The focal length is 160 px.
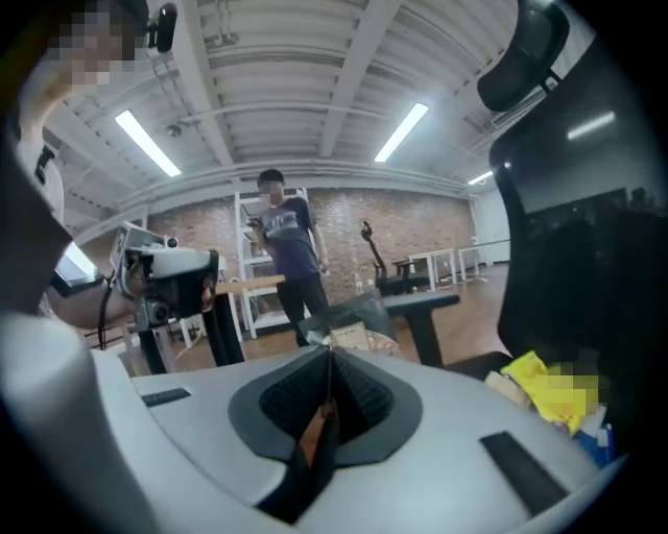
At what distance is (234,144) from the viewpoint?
185.8 cm

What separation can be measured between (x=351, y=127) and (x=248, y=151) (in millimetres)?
1716

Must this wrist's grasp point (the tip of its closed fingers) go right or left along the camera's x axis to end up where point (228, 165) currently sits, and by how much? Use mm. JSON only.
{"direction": "left", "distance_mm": 1561}

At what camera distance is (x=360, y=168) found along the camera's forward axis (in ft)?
8.66

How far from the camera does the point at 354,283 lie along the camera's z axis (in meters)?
2.79

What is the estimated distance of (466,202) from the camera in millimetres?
3893

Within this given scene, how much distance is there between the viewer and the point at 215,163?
6.773 ft

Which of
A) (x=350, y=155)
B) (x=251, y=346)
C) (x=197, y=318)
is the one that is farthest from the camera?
(x=350, y=155)

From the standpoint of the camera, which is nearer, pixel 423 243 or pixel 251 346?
pixel 251 346

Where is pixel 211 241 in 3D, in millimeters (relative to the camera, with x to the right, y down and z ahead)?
(-1991, -385, 2215)

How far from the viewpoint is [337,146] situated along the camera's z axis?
7.953 feet

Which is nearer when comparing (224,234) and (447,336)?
(447,336)

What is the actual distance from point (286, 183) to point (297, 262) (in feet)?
7.42

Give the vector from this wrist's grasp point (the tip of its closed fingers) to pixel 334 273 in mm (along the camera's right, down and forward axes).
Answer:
(49, 104, 2611)

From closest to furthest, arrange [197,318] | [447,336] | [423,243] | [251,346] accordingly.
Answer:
[447,336] < [251,346] < [197,318] < [423,243]

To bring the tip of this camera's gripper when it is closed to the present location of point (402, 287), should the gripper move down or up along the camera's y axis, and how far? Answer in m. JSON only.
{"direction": "down", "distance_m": 0.175}

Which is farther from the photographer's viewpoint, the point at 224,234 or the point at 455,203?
the point at 455,203

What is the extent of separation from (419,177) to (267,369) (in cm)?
409.4

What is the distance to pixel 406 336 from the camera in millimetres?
1224

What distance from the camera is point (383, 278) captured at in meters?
1.55

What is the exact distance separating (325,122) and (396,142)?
106.0 centimetres

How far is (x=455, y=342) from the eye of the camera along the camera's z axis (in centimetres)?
95.6

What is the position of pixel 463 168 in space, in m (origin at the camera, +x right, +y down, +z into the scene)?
(3.095, -2.265, 2.705)

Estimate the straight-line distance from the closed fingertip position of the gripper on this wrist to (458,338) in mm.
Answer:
1449

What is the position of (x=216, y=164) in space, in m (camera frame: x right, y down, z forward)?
(-1.981, -1.727, 2.068)

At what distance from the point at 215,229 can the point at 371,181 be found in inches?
121.89

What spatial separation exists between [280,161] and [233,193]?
1.04 meters
